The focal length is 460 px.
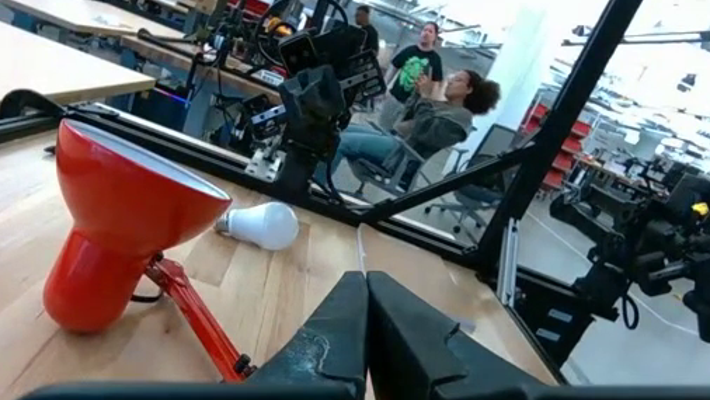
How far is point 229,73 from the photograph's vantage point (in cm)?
218.5

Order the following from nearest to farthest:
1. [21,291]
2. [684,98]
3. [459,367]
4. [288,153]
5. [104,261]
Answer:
[459,367], [104,261], [21,291], [288,153], [684,98]

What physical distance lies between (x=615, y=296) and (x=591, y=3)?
438.2 cm

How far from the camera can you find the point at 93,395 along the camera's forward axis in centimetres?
3.3

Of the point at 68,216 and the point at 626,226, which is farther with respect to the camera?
the point at 626,226

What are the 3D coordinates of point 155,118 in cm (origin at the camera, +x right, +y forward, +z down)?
(-104.6, 232.5, -42.5)

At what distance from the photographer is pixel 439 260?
2.608ft

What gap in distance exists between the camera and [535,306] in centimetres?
85.5

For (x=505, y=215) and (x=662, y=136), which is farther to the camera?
(x=662, y=136)

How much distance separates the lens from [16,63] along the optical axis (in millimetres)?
839

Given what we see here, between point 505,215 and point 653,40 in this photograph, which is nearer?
point 505,215

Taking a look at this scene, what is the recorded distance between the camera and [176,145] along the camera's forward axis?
743mm

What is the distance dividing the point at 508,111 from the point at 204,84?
139.24 inches

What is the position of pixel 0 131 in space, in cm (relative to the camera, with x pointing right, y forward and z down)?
(-44.3, 54.0, -8.6)

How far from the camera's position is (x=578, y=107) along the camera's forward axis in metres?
0.745

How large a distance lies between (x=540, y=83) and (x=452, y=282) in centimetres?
449.5

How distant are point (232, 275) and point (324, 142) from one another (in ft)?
1.047

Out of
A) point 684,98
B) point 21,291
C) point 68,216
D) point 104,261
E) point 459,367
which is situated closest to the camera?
point 459,367

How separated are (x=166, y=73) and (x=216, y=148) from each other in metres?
1.769

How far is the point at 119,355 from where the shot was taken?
1.016 ft

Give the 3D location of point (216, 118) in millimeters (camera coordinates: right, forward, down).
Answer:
(-764, 2478, -447)

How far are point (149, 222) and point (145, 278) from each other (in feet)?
0.515

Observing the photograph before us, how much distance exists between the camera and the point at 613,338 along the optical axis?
2.870 metres
